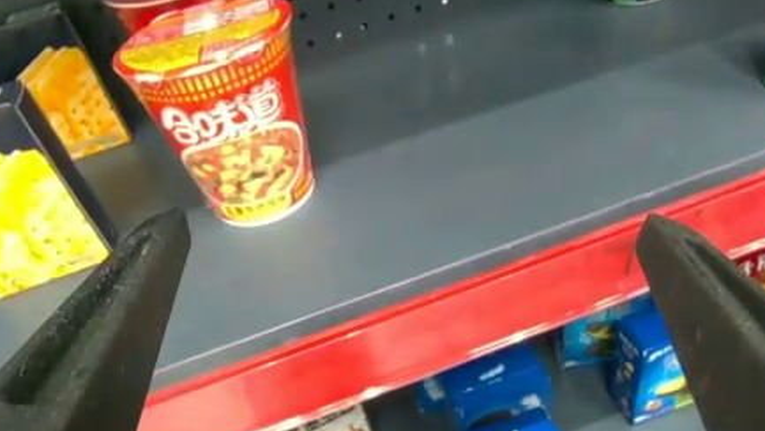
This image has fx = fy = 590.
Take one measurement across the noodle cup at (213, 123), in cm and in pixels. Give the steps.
True size ≈ 12.0 cm
Endpoints: (198, 4), (227, 221)
Size in pixels = √((227 - 198)² + (221 - 4)²) = 219 px
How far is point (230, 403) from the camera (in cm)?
27.3
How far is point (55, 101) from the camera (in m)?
0.415
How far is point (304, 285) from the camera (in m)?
0.298
